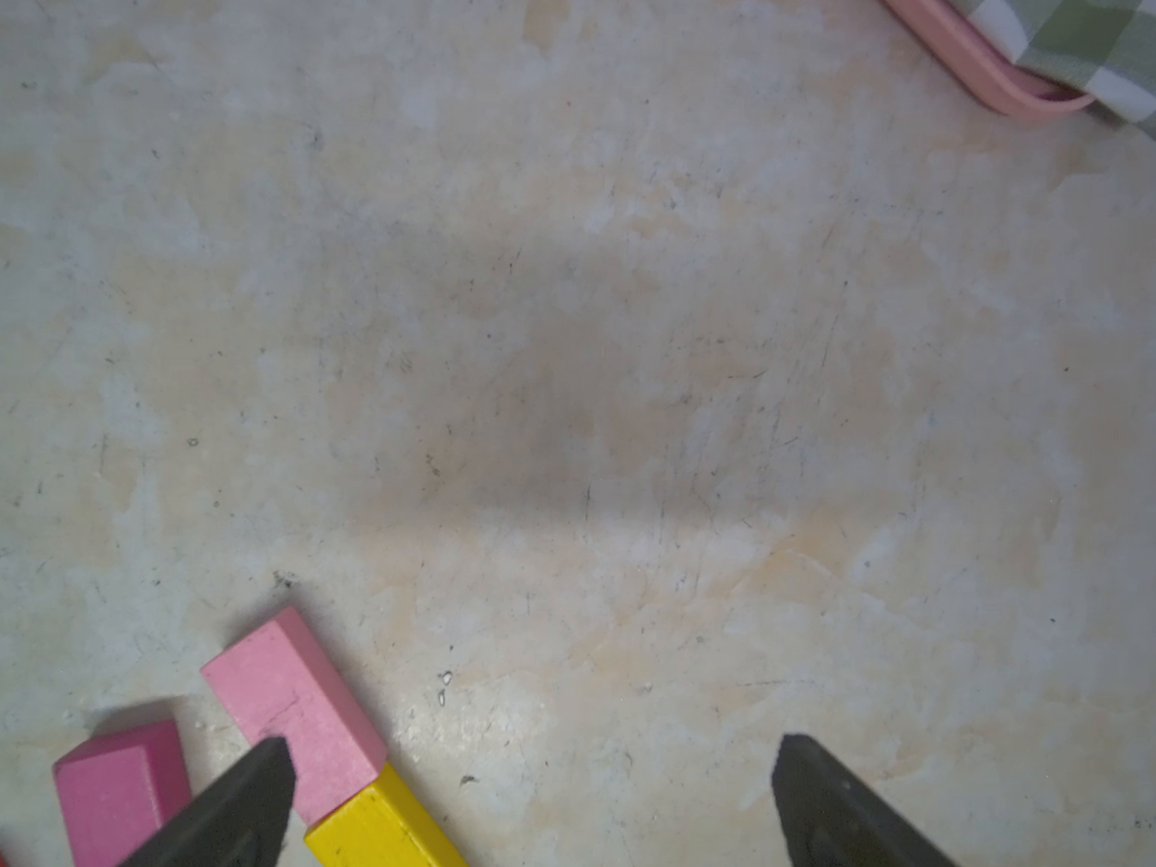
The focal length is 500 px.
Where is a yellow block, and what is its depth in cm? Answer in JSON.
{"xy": [382, 839], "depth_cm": 16.1}
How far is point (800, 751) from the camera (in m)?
0.085
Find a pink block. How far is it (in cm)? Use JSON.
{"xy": [274, 680], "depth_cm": 15.6}
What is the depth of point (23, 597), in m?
0.160
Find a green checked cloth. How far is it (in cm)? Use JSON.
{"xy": [1088, 44], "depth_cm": 17.5}
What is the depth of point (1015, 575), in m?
0.199
